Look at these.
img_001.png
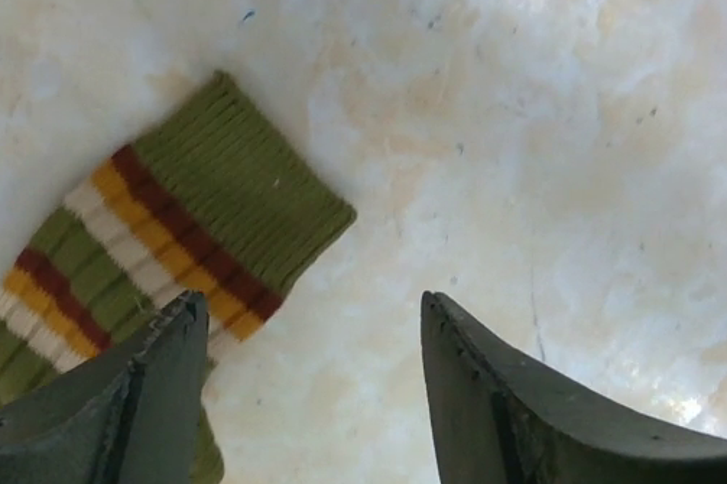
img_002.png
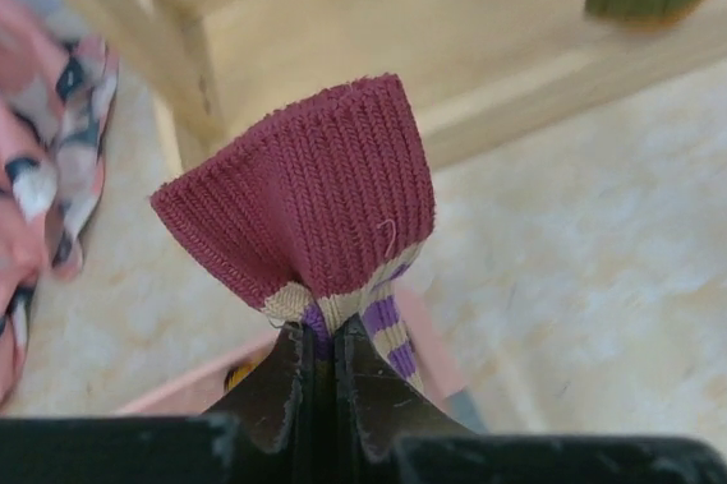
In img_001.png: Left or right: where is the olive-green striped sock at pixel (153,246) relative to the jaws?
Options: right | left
left
